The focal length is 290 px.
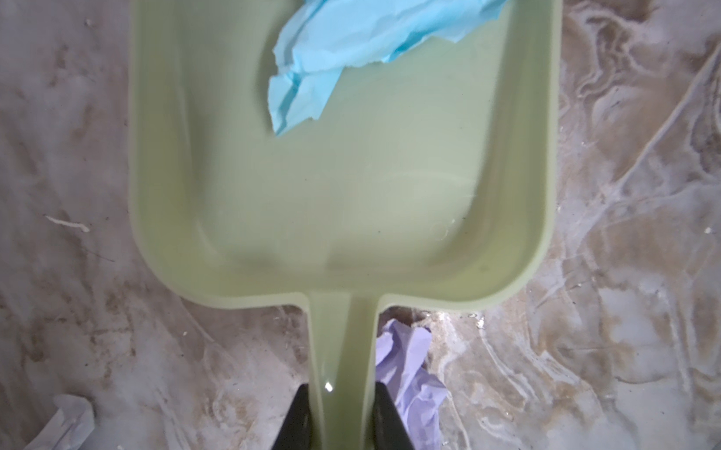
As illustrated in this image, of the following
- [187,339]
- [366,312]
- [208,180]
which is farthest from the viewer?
[187,339]

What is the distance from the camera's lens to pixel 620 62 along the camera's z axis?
0.369 feet

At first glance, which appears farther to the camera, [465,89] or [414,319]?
[414,319]

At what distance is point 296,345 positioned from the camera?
0.130 m

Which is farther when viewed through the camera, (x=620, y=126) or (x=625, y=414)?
(x=625, y=414)

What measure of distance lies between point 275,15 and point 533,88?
91mm

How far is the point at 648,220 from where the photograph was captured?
0.124 m

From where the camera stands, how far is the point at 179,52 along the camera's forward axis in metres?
0.100

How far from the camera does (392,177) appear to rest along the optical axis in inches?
4.34

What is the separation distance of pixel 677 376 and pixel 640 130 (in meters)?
0.105

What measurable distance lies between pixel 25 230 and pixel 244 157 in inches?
4.16

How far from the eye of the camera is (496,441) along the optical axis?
0.144 metres

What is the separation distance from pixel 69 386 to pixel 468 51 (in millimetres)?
224

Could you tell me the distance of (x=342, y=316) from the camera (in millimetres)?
83

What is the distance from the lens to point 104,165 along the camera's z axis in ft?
0.367

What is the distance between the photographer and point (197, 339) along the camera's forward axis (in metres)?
0.128

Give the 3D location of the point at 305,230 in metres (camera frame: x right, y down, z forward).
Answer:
(-0.021, 0.002, 0.107)

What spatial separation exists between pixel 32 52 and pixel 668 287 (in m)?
0.264

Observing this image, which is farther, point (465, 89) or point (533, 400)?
point (533, 400)

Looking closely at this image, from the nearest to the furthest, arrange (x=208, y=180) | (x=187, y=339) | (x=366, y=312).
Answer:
(x=366, y=312), (x=208, y=180), (x=187, y=339)

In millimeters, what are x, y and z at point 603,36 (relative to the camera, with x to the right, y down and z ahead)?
(83, -61, 111)

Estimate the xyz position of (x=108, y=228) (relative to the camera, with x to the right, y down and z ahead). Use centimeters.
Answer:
(-10.7, 0.1, 11.7)

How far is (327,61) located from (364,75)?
17 mm
